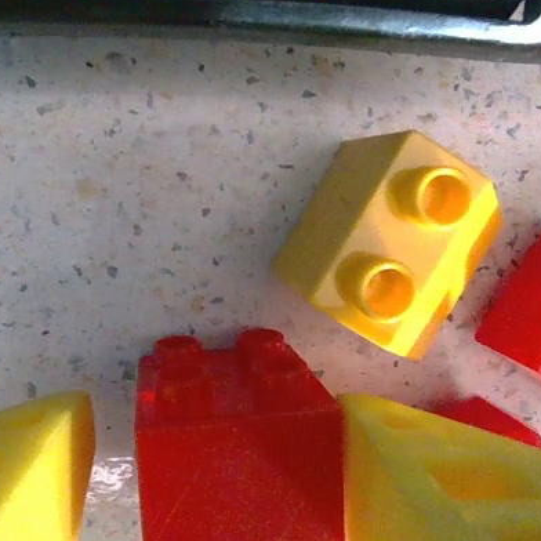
Aiming the tool tip at the red brick near (225, 374) without moving forward requires 0.2 centimetres to the right and 0.5 centimetres up.
In this image, the depth of the yellow brick near (391, 238) is roughly 8.2 centimetres.
The gripper's remaining advance to be level with the red brick near (225, 374) is 0.6 centimetres.
The arm's lateral step to align the jaws with the yellow brick near (391, 238) is 2.7 centimetres to the right.
In the wrist camera image, pointing straight at the yellow brick near (391, 238) requires the gripper to move up.
